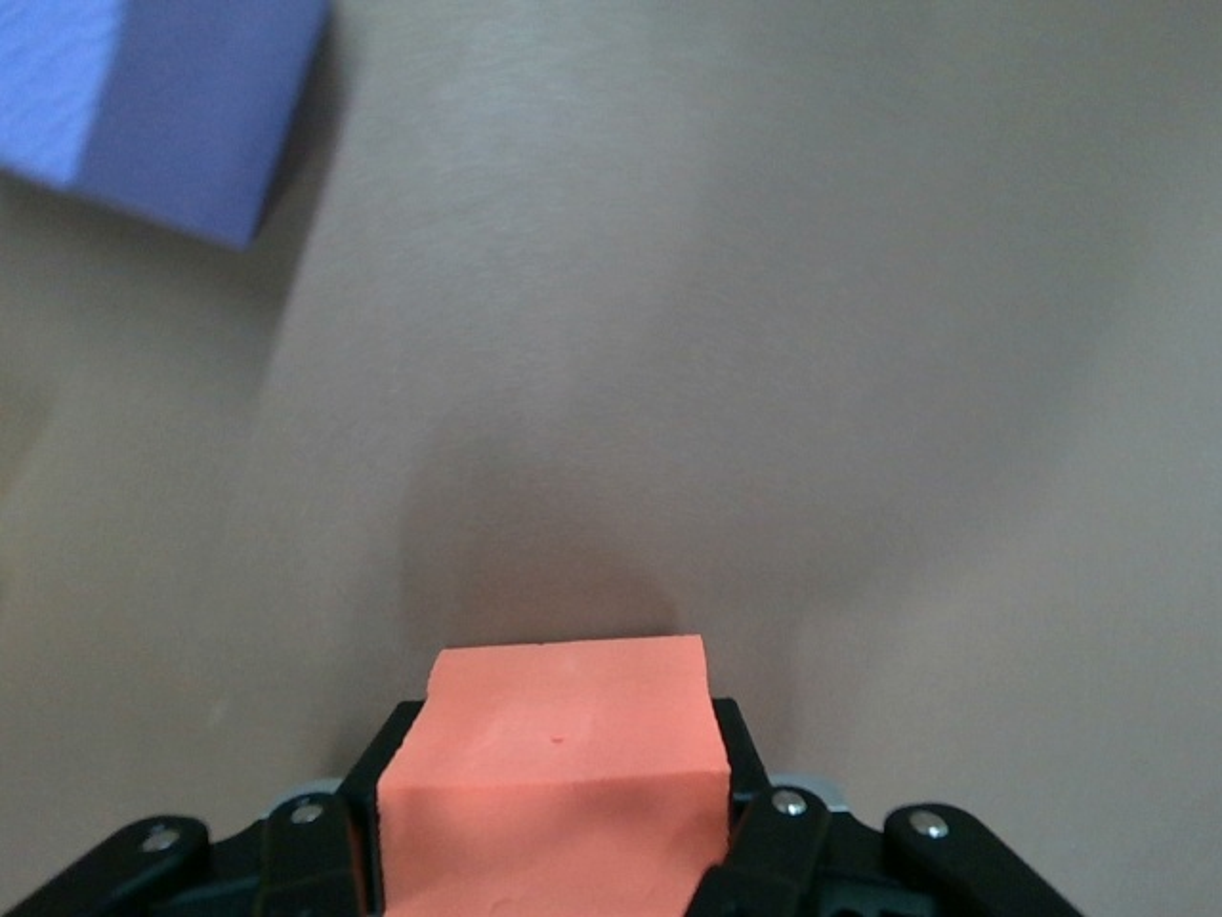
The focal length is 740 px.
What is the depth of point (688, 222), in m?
0.17
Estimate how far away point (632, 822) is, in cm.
11.5
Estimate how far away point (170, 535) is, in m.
0.17
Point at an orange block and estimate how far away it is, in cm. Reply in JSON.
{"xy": [554, 784], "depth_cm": 11.5}
